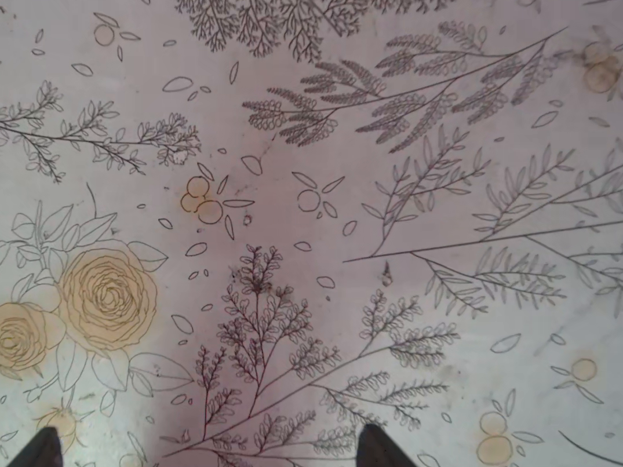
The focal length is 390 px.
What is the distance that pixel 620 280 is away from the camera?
17.5cm

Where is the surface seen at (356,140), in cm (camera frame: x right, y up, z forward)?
(1.4, 3.2, 15.1)

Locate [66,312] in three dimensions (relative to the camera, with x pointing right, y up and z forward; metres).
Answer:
(-0.096, -0.029, 0.134)

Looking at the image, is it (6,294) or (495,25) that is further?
(495,25)

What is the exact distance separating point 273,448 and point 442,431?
0.211ft

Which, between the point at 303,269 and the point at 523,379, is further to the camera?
the point at 523,379

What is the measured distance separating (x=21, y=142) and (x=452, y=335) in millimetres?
178

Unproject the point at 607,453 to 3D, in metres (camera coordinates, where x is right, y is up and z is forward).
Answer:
(0.105, -0.077, 0.180)

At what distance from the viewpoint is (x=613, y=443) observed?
18.0cm

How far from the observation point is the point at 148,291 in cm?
14.0

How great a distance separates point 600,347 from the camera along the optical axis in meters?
0.175

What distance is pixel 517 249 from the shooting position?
16.6 cm

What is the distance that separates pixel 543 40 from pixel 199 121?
0.405 feet

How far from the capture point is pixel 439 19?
0.504 ft

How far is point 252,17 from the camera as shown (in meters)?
0.140

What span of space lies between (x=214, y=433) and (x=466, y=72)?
156mm

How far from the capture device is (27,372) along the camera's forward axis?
13.3 centimetres

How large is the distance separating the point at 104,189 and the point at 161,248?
30mm

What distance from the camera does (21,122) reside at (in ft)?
0.413

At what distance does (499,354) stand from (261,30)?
0.142 metres
